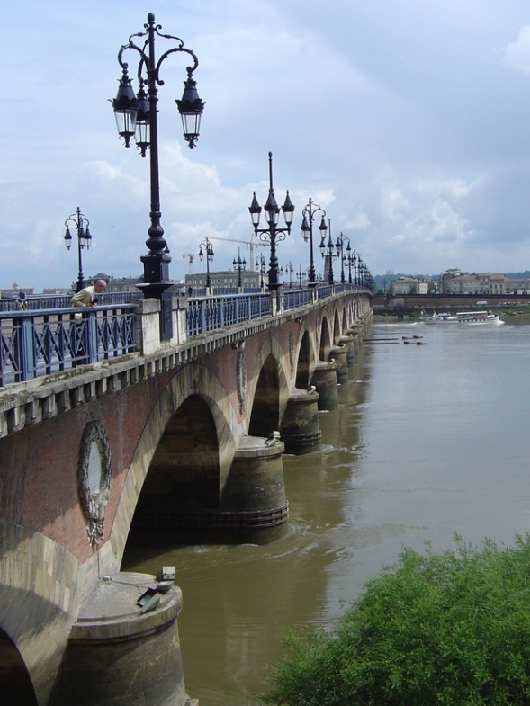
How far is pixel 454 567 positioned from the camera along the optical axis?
8.98 meters

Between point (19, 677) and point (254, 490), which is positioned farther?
point (254, 490)

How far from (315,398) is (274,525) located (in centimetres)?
1012

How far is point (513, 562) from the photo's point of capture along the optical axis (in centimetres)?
895

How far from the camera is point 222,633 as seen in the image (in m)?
13.8

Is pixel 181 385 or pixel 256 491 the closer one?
pixel 181 385

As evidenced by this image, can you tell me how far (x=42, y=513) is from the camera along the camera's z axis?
8.82 m

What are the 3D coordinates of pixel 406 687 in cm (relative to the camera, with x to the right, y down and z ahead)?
(122, 289, 765)

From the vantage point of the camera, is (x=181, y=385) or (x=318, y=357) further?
(x=318, y=357)

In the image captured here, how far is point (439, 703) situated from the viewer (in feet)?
24.4

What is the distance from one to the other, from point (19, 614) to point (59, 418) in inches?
75.6

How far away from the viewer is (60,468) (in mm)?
9176

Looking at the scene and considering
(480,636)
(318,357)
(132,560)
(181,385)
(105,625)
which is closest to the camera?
(480,636)

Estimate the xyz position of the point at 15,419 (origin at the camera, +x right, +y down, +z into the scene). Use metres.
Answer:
(-2.00, 0.53, 7.14)

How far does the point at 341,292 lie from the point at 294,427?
91.7 ft

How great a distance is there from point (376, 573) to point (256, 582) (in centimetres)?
214

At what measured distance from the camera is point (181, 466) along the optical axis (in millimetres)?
17831

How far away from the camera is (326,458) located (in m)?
26.7

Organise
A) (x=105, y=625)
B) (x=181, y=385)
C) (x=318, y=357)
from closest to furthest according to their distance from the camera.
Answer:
(x=105, y=625) → (x=181, y=385) → (x=318, y=357)

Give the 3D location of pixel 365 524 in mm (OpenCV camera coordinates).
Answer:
(2181, 3717, 19163)

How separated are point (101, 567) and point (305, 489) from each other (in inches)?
501

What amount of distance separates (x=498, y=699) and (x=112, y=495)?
5378 mm

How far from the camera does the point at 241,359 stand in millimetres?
19470
